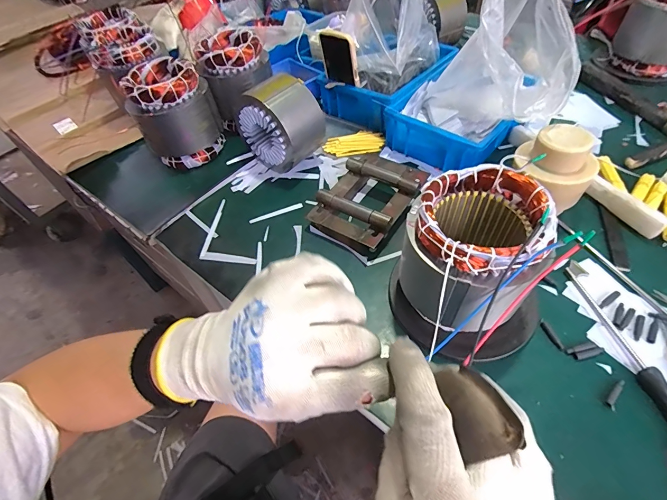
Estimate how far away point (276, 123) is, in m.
0.594
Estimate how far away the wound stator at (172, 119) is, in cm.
67.6
